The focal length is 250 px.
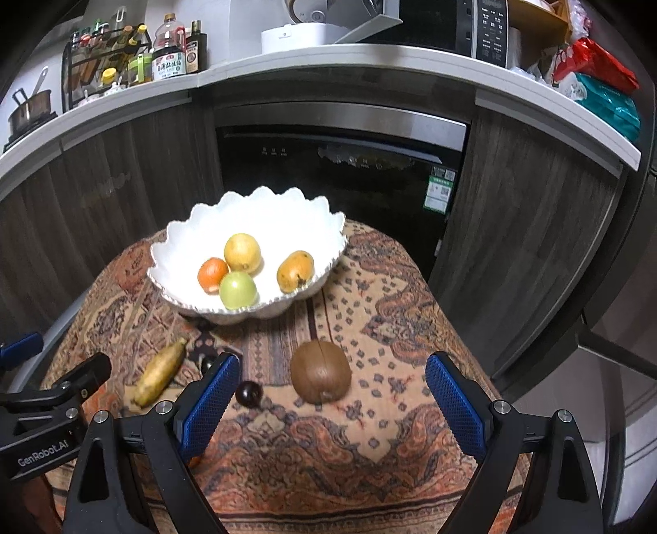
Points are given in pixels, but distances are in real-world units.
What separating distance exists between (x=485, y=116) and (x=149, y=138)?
2.285 ft

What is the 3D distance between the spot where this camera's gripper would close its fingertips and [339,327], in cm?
17.2

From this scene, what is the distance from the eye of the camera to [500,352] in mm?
565

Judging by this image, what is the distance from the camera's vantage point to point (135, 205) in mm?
454

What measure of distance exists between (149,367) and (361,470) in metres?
0.243

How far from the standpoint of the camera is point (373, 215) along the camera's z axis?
51.3cm

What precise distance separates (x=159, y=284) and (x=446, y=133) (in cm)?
48.4

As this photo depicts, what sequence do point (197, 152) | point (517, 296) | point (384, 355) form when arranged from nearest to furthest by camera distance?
point (384, 355) → point (517, 296) → point (197, 152)

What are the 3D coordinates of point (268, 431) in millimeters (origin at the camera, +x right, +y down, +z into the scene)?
(-60, 140, 204)

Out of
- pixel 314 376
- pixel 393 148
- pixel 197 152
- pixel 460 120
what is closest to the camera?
pixel 314 376

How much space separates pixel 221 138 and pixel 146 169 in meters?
0.215

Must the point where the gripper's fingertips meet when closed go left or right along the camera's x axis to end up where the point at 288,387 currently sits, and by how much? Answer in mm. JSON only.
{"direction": "left", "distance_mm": 46}

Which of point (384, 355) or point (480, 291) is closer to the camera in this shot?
point (384, 355)

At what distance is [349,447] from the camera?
19.6 centimetres

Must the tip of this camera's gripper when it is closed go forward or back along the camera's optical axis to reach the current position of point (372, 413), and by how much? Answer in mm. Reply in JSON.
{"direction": "forward", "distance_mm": 91}

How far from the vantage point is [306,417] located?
21.7 cm

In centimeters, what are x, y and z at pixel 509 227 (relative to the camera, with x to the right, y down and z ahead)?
(33.3, -10.3, 38.0)

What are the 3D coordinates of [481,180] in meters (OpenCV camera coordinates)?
(0.262, -0.179, 0.359)

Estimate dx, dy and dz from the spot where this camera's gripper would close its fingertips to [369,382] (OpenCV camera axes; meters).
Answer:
(0.038, 0.066, 0.117)

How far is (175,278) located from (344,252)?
26.4 centimetres

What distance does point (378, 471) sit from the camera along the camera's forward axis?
6.90 inches

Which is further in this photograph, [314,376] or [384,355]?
[384,355]

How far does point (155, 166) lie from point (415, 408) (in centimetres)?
70.6

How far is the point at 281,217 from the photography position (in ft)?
1.374

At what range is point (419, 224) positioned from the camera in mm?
474

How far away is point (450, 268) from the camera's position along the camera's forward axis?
19.73 inches

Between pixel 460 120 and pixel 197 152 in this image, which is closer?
pixel 460 120
